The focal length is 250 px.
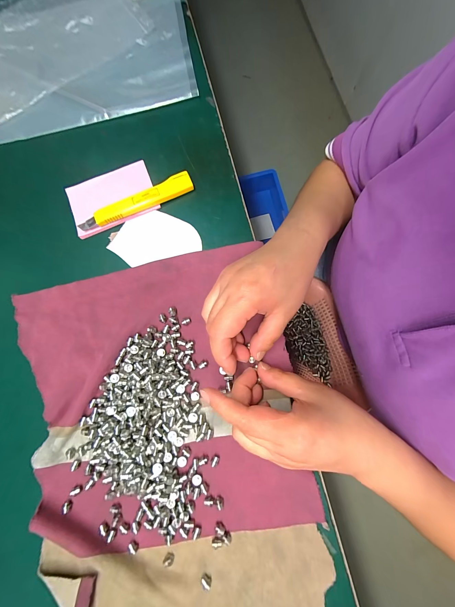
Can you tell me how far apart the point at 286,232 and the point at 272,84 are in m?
1.47

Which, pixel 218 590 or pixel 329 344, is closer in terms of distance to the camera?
pixel 218 590

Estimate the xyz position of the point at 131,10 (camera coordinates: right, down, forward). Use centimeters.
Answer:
(-12.4, -37.9, 32.3)

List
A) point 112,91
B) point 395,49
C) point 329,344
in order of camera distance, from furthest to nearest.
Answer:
1. point 395,49
2. point 329,344
3. point 112,91

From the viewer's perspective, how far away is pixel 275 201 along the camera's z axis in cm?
105.9

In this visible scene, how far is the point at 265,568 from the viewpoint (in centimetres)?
21.5

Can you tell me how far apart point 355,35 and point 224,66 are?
54.6cm

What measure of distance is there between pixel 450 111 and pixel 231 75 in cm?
138.1

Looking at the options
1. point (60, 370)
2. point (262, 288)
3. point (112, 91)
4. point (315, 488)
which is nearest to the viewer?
point (262, 288)

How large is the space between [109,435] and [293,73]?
167.3 cm

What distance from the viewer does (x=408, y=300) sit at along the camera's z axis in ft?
0.68

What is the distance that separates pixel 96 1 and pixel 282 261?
0.43 metres

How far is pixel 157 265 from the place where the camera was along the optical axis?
266mm

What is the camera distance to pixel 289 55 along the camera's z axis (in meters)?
1.15

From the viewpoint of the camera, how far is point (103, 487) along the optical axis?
229 mm

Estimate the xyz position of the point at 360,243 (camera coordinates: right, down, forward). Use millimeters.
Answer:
(128, -58, 241)

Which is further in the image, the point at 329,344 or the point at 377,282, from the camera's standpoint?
the point at 329,344

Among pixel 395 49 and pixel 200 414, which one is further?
pixel 395 49

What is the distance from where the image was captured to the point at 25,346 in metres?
0.26

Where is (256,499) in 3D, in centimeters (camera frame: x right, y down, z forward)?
(2.5, 17.3, 22.1)

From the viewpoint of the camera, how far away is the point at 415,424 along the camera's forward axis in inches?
8.31

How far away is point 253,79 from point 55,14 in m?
1.19

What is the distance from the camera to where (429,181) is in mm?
186
